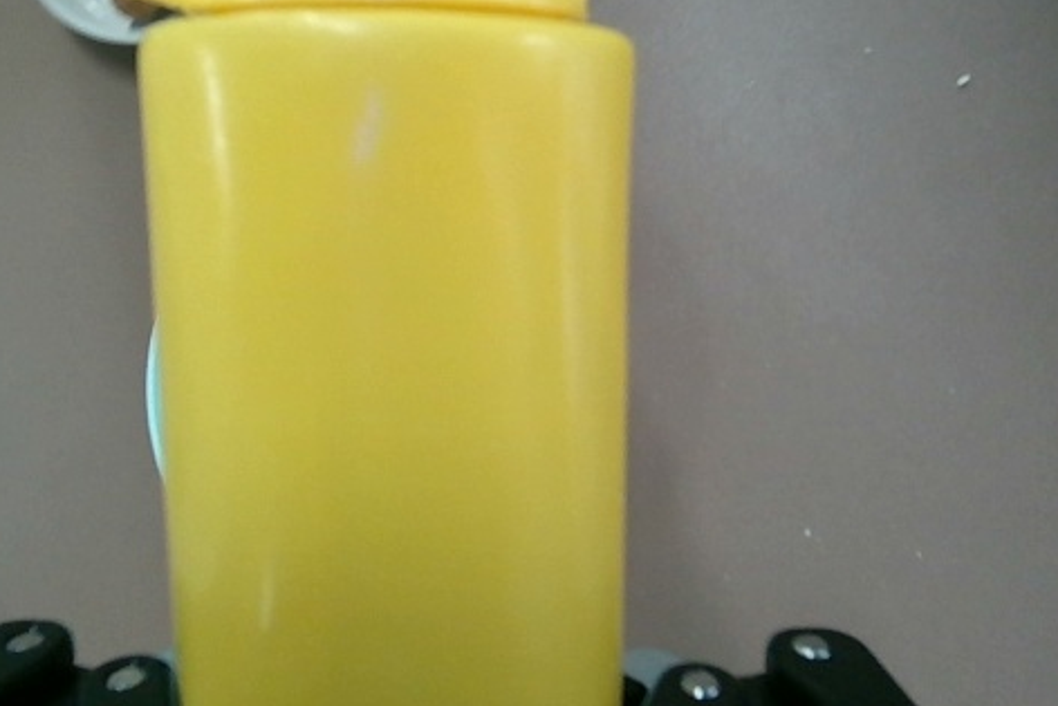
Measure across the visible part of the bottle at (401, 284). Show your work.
True span ≈ 4.6 cm
Edges: (154, 316), (626, 256)
Span in pixels = √((626 − 154)² + (316 − 256)²) = 476 px
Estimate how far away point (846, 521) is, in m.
0.308
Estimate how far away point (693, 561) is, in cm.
32.1
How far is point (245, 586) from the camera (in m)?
0.079
